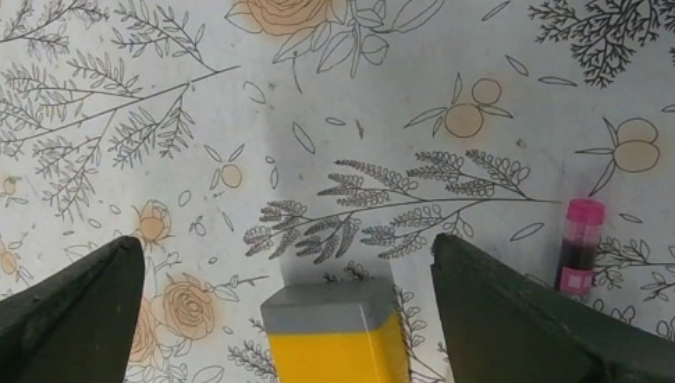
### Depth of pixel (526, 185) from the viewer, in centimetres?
Depth: 18.4 centimeters.

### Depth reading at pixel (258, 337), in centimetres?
I'd say 23.9 centimeters.

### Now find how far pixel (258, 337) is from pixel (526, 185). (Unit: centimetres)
Somewhere around 12.0 centimeters.

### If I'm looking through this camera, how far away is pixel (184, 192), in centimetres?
Estimated at 23.8 centimeters.

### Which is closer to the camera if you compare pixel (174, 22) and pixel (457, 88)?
Pixel (457, 88) is the nearer one.

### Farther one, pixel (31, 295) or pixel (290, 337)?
Pixel (290, 337), by depth.

